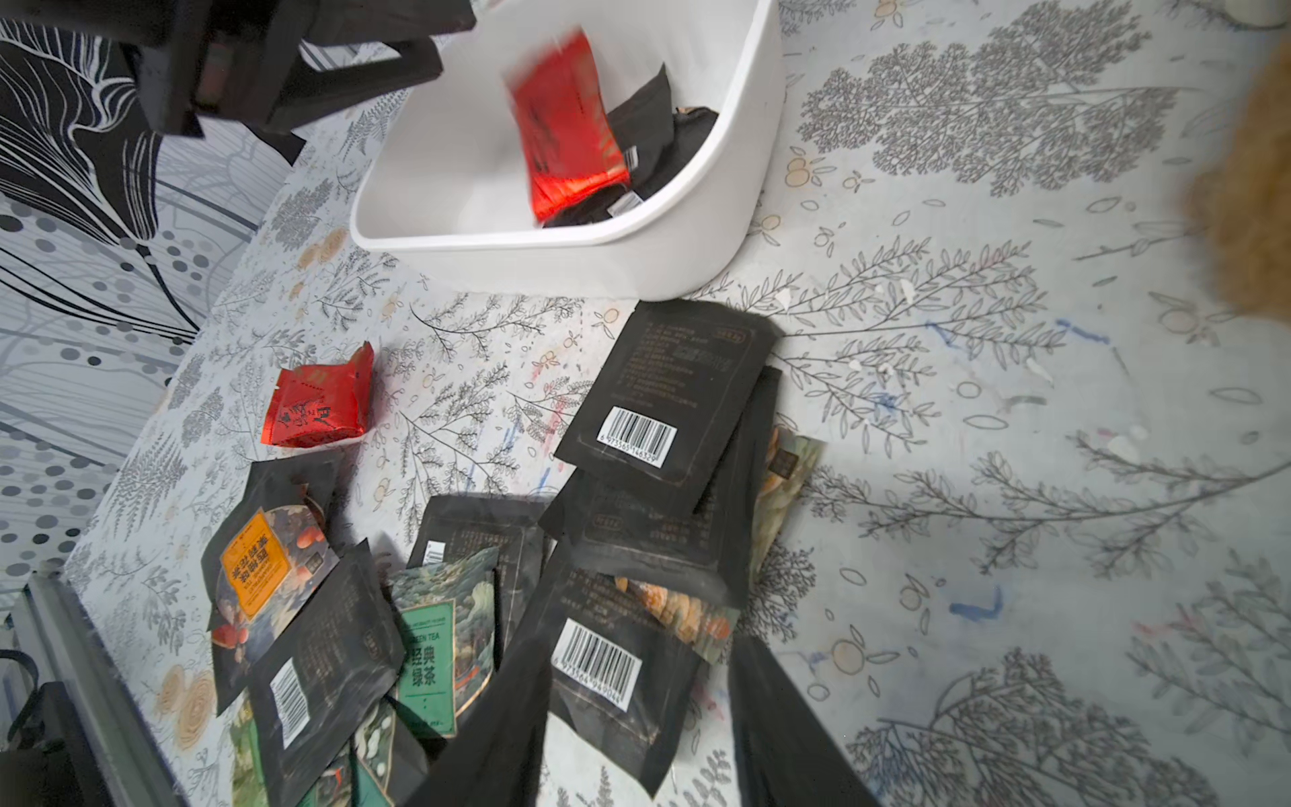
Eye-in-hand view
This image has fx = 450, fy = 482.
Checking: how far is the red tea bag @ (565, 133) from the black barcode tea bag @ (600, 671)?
Approximately 25.9 centimetres.
